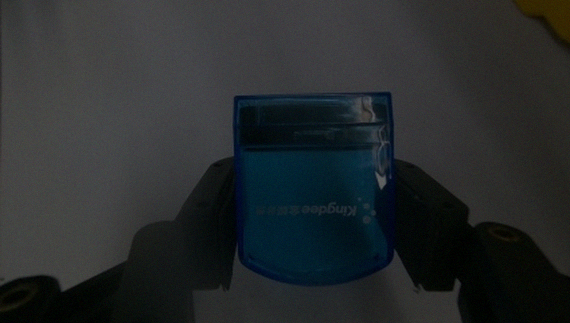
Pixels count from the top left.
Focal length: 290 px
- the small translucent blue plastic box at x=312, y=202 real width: 4.5cm
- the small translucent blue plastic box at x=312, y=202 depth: 8.1cm
